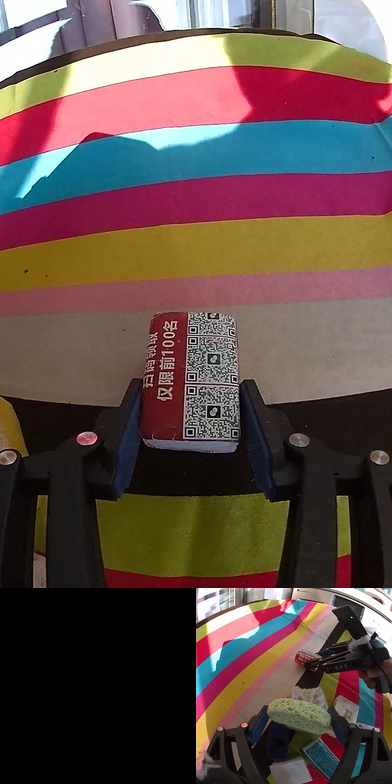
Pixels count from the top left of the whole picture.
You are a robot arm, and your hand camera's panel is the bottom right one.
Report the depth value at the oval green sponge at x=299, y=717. 80 millimetres.
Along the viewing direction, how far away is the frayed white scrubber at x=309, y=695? 148 millimetres.
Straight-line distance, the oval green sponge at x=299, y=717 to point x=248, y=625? 316 millimetres.
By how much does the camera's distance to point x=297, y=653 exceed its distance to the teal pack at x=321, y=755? 117 millimetres.
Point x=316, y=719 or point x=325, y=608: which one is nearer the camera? Point x=316, y=719.
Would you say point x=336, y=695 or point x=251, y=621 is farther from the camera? Point x=251, y=621.
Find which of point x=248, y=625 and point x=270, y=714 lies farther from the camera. Point x=248, y=625.
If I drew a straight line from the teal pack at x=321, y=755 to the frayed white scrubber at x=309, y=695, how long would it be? 96 millimetres.
